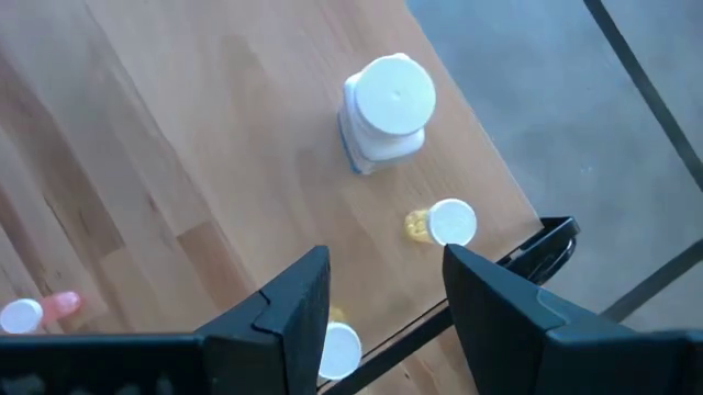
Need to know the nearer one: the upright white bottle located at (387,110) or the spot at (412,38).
upright white bottle located at (387,110)
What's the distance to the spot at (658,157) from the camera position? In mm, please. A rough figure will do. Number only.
1465
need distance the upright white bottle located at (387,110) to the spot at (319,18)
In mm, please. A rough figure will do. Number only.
125
